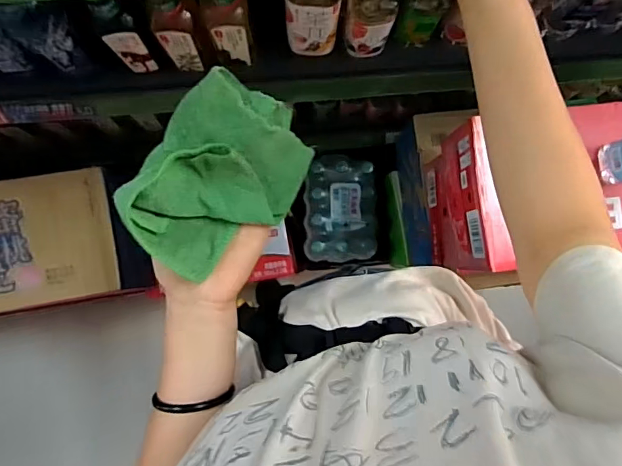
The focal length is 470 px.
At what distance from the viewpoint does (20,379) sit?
156.7cm

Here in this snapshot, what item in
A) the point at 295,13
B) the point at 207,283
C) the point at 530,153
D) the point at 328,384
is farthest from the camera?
the point at 295,13

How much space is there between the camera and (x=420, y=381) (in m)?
0.289

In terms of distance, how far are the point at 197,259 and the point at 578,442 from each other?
29.2 cm

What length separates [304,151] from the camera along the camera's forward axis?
41.5 cm

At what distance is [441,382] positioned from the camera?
280 mm

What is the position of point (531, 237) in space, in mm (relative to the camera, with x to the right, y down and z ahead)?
(183, 4, 374)

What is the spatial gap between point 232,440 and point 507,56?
1.077ft

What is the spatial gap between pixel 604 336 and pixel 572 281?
0.055 meters

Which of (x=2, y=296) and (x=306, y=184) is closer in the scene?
(x=2, y=296)

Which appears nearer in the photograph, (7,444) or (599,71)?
(599,71)

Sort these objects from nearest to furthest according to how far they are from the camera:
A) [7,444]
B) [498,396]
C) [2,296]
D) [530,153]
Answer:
1. [498,396]
2. [530,153]
3. [2,296]
4. [7,444]

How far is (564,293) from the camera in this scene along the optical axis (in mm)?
321

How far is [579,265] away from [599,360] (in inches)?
3.54

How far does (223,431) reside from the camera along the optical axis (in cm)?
31.2

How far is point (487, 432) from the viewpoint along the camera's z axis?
0.751 feet

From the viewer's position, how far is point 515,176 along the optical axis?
365 mm

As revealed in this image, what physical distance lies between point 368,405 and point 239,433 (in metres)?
0.085

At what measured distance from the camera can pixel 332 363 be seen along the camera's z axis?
1.124 feet

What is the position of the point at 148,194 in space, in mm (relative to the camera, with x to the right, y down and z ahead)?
(-122, -29, 365)

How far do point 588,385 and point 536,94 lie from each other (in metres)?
0.211

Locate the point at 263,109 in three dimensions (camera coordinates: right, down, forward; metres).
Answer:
(-0.037, -0.098, 0.376)

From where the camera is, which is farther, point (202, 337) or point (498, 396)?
point (202, 337)
